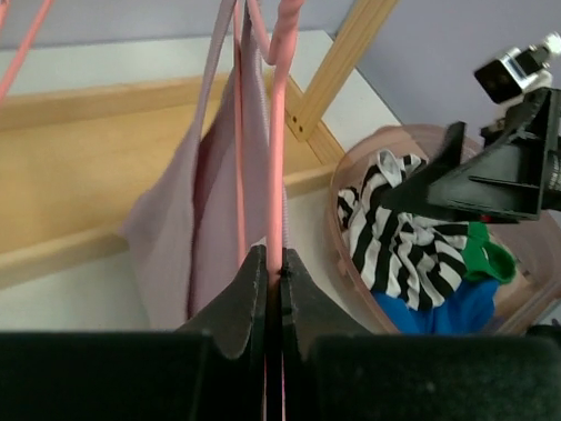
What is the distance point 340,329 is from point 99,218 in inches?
21.10

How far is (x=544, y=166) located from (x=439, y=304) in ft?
0.99

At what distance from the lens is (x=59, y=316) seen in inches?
18.98

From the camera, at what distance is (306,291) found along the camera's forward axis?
103 mm

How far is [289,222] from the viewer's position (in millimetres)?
662

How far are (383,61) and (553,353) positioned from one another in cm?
105.4

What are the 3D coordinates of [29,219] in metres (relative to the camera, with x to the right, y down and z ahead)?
(-0.304, 0.011, 0.524)

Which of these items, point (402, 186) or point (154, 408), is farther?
point (402, 186)

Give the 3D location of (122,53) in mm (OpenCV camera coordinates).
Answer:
(-272, -270, 741)

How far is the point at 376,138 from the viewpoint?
26.30 inches

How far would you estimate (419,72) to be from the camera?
0.93 meters

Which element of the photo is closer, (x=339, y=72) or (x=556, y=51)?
(x=556, y=51)

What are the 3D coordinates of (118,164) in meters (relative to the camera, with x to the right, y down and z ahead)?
(-0.229, -0.065, 0.610)

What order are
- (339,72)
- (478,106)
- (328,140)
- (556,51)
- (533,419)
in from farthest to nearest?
(478,106) → (328,140) → (339,72) → (556,51) → (533,419)

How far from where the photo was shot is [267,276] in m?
0.12

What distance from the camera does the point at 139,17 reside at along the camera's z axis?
28.92 inches

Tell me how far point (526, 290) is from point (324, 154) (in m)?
0.39

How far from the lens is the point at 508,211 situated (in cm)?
31.7

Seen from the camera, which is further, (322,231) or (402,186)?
(322,231)

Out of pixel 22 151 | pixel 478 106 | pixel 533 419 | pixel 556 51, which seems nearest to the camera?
pixel 533 419

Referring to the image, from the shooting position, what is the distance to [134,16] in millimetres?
729

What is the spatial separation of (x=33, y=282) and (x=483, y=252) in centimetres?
61.1

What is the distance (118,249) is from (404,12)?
0.77 metres
